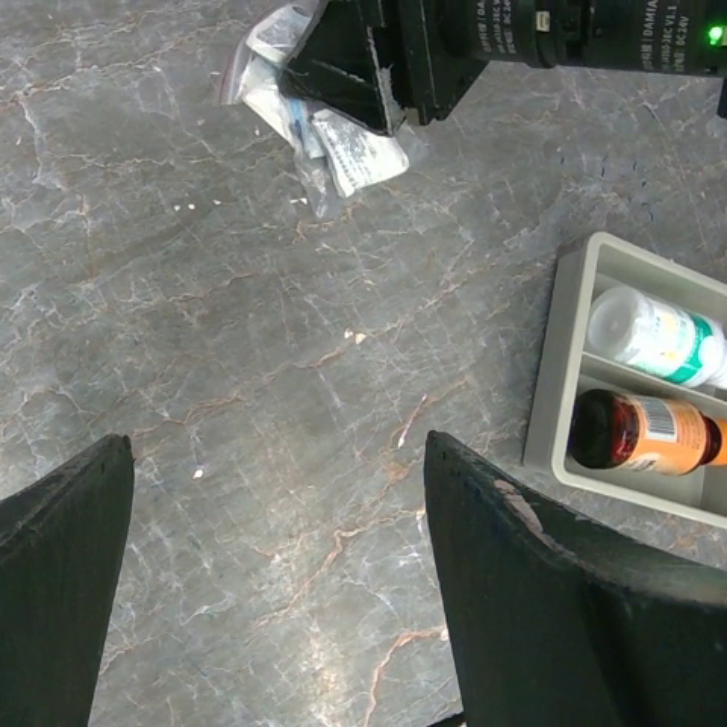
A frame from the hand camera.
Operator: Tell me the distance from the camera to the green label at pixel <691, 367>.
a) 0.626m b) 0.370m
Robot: b
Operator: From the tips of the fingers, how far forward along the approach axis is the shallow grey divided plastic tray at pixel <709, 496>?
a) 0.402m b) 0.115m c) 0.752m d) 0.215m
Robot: b
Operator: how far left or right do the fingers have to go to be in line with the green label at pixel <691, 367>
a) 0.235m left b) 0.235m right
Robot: b
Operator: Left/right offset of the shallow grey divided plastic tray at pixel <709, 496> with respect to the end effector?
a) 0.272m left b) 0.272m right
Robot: b
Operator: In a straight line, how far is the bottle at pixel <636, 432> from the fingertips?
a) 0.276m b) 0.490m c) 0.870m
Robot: a
